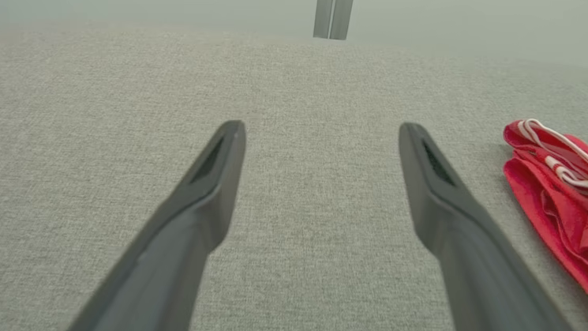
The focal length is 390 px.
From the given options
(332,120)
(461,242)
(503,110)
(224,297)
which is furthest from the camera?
(503,110)

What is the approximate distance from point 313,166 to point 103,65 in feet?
0.781

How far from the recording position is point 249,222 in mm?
241

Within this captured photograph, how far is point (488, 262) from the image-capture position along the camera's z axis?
67mm

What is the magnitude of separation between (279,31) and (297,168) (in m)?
0.606

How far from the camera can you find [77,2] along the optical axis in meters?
0.757

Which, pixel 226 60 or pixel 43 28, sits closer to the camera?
pixel 226 60

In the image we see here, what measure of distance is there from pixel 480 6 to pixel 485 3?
1.3cm

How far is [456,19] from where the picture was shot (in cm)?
79.6

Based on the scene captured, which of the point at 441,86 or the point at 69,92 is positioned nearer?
the point at 69,92

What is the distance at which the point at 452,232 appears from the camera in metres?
0.074

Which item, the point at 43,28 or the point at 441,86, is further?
the point at 43,28

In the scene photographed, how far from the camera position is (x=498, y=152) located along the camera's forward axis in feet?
1.007

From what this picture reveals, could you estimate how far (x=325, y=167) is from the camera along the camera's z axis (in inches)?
11.01

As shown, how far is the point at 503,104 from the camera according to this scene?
14.55 inches

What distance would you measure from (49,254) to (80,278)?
25mm

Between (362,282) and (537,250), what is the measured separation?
0.117 meters

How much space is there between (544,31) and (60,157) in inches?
38.12

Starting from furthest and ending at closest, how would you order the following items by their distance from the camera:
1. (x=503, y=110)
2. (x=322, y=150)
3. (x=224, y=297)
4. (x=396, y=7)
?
(x=396, y=7) → (x=503, y=110) → (x=322, y=150) → (x=224, y=297)

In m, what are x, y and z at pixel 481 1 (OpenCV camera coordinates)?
(0.407, -0.352, 0.771)

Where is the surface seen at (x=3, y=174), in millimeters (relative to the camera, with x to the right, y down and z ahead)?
(-188, 5, 253)

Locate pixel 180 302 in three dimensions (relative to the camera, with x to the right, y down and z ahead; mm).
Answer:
(-20, 25, 74)

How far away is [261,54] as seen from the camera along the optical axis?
416 millimetres
